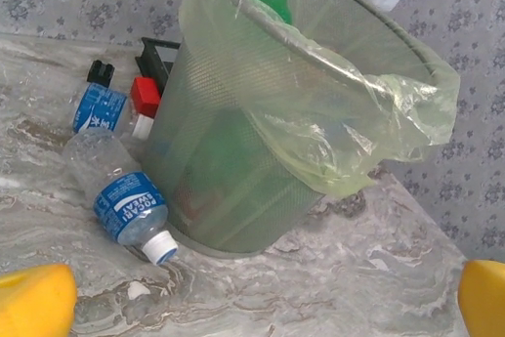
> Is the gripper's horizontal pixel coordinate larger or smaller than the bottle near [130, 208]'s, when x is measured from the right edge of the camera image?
smaller
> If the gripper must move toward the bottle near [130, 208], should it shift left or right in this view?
left
